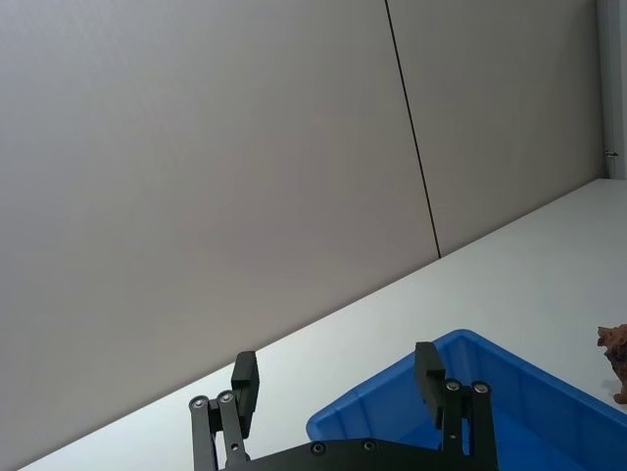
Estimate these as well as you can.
Input: What's farther from the viewpoint: the surface at (x=391, y=425) or the surface at (x=558, y=155)?
Output: surface at (x=558, y=155)
Input: How much distance separates the camera from the surface at (x=251, y=209) in cm? Digits only.
Output: 54.4
Input: What is the distance between the camera and the surface at (x=79, y=353) in cm? Digits only.
Output: 48.9
